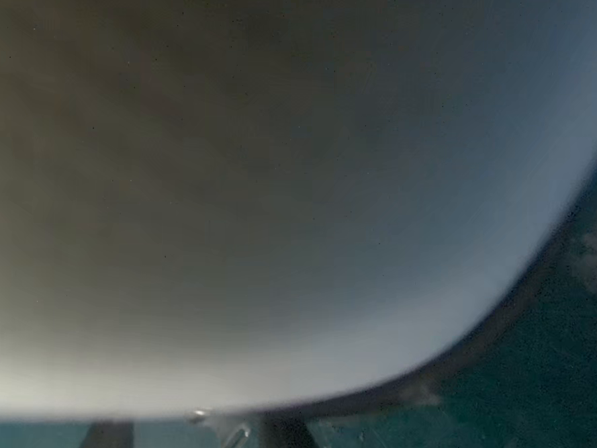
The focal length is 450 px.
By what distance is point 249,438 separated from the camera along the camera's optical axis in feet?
0.651

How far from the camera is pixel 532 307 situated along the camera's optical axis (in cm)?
18.8

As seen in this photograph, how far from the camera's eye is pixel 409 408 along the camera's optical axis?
190mm

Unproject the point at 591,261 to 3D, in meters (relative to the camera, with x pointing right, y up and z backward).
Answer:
(0.095, -0.009, -0.187)

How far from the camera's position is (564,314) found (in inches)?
7.32

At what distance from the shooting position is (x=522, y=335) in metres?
0.187

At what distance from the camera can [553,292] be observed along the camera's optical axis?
0.615ft

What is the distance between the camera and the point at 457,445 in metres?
0.185

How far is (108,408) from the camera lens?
129mm

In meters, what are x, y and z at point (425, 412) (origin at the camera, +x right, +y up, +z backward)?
(0.041, -0.060, -0.188)

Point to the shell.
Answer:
(132, 85)
